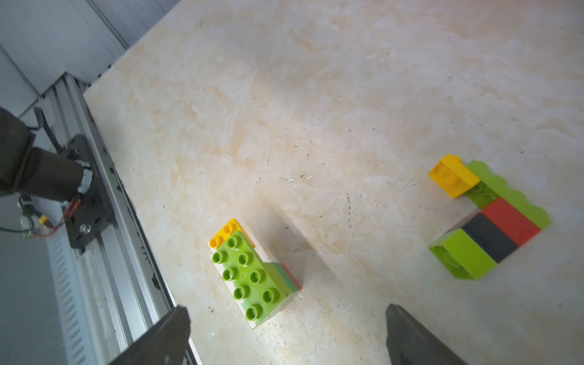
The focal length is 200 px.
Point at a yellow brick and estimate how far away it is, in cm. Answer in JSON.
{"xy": [449, 174], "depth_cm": 17.7}
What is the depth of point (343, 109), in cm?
25.0
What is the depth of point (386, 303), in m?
0.182
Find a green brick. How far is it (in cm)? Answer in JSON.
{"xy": [461, 255], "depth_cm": 15.3}
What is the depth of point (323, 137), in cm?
24.7
